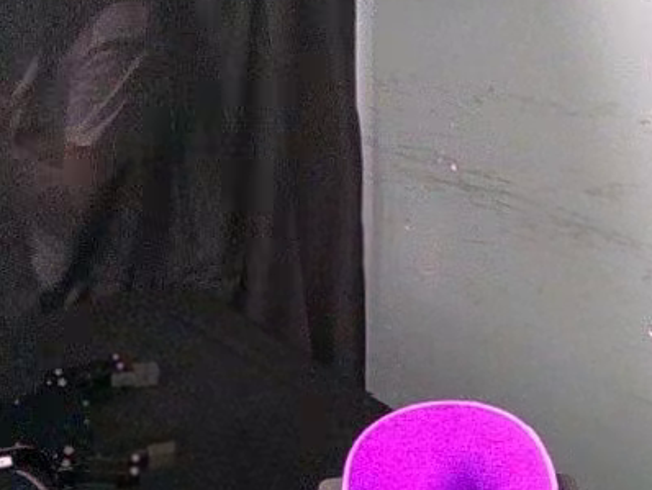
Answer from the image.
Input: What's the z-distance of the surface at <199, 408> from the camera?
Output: It's roughly 67.2 cm from the lens.
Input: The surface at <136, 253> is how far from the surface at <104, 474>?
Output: Straight line: 53.0 cm.
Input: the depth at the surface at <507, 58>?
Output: About 78.4 cm from the camera.
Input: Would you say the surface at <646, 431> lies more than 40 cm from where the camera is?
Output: yep
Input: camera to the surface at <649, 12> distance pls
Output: 63.6 cm or so.
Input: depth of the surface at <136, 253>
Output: Depth: 93.8 cm.
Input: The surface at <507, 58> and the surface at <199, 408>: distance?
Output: Around 54.4 cm.
